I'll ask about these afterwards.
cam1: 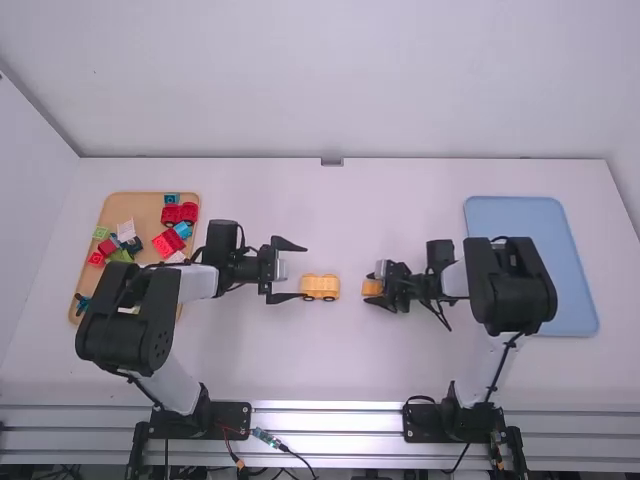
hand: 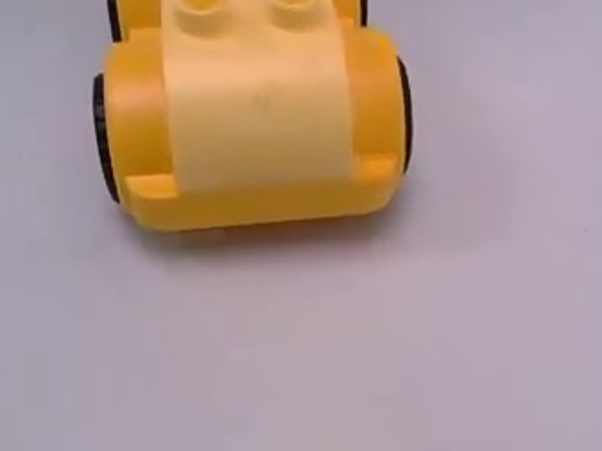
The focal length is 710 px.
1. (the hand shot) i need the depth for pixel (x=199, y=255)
5.7 in.
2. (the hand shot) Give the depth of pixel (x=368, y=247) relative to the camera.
5.8 in.
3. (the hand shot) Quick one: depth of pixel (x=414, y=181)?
6.3 in.
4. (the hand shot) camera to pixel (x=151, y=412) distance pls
4.7 in.
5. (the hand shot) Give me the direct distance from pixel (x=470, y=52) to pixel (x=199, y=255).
3.8 in.
